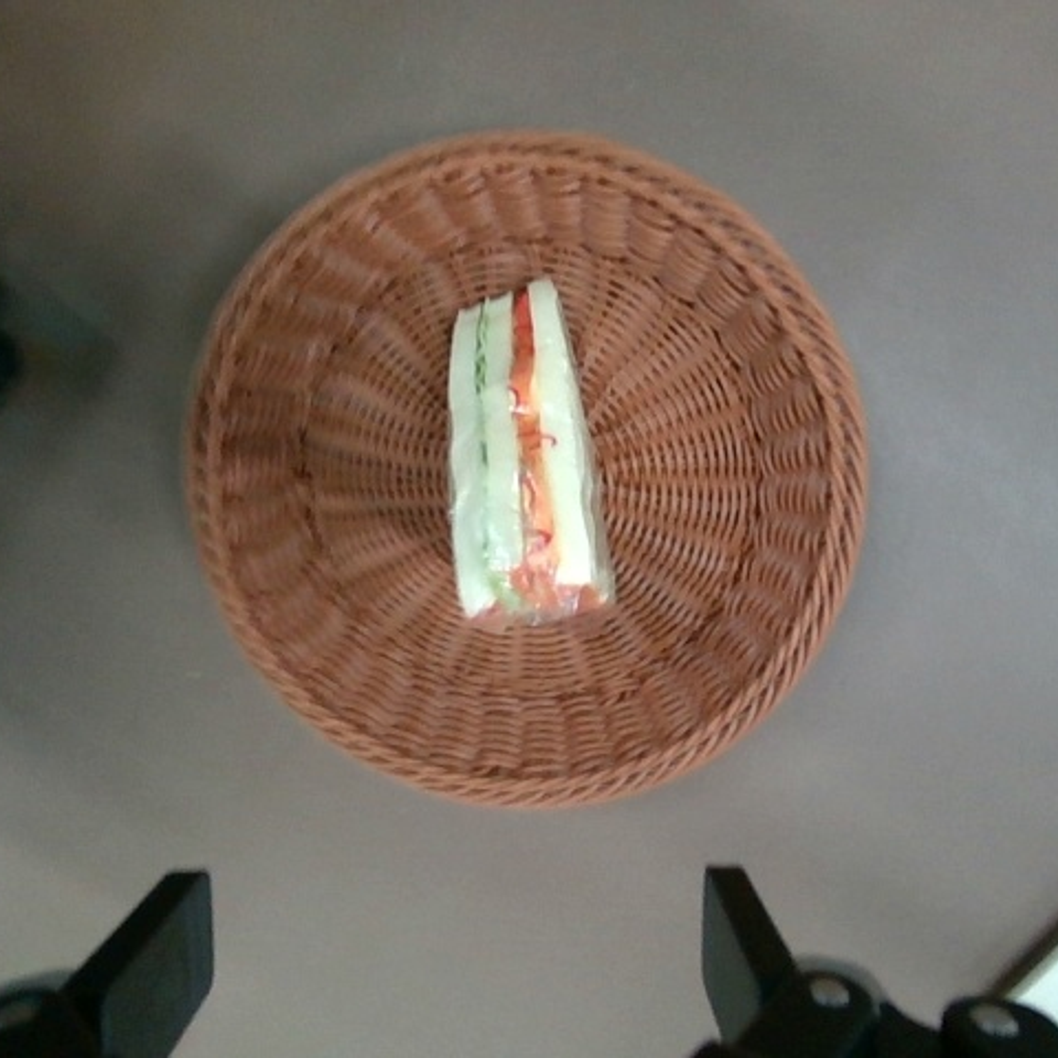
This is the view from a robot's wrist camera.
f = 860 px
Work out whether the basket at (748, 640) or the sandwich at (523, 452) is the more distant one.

basket

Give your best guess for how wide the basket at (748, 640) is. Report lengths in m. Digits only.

0.291

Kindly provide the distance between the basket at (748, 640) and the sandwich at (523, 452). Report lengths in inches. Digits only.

5.9

